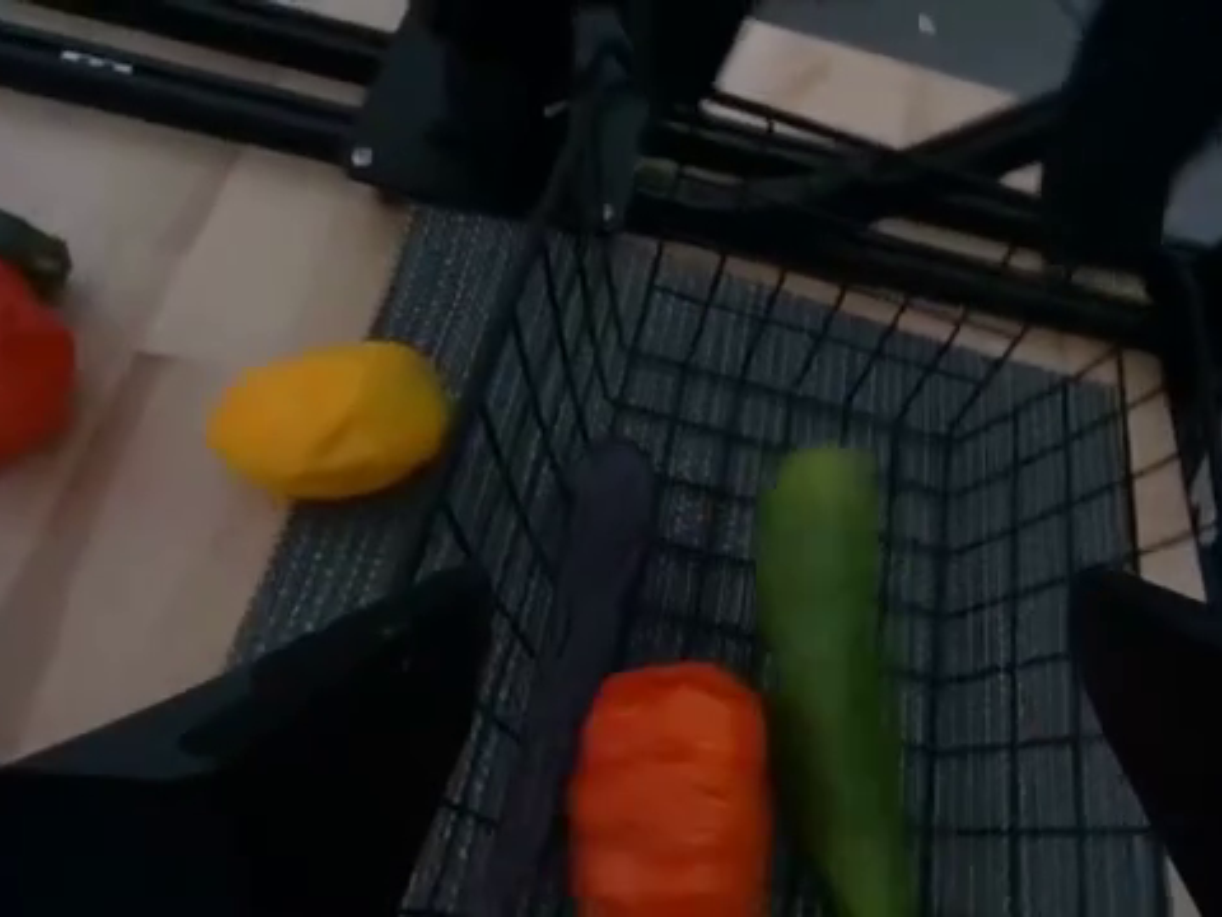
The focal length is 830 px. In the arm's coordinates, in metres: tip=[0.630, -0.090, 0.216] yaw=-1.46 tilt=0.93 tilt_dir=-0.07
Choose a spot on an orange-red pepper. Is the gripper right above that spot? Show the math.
Orange-red pepper: at (670, 790)
Going straight down, the gripper lands at: (640, 807)
Offset right in the image ~ 0.008 m
Offset up in the image ~ 0.005 m
Image right, in the arm's axes = (cos(yaw), sin(yaw)) = (cos(-1.46), sin(-1.46)) = (0.111, -0.994)
Image up, in the arm's axes = (-sin(yaw), cos(yaw)) = (0.994, 0.111)
Move = offset right * image right + offset up * image up = 0.008 * (0.111, -0.994) + 0.005 * (0.994, 0.111) = (0.006, -0.007) m
Goal = tip + move = (0.630, -0.090) + (0.006, -0.007) = (0.636, -0.097) m
Distance to move = sqrt(0.006**2 + (-0.007)**2) = 0.009 m
Lined up (within 0.02 m)? 0.009 < 0.02, so yes
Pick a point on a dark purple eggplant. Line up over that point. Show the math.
Dark purple eggplant: at (594, 574)
Going straight down, the gripper lands at: (640, 807)
Offset right in the image ~ -0.016 m
Offset up in the image ~ 0.094 m
Image right, in the arm's axes = (cos(yaw), sin(yaw)) = (cos(-1.46), sin(-1.46)) = (0.111, -0.994)
Image up, in the arm's axes = (-sin(yaw), cos(yaw)) = (0.994, 0.111)
Move = offset right * image right + offset up * image up = -0.016 * (0.111, -0.994) + 0.094 * (0.994, 0.111) = (0.092, 0.026) m
Goal = tip + move = (0.630, -0.090) + (0.092, 0.026) = (0.722, -0.064) m
Distance to move = sqrt(0.092**2 + 0.026**2) = 0.096 m
Lined up before the move (within 0.02 m)? 0.096 >= 0.02, so no
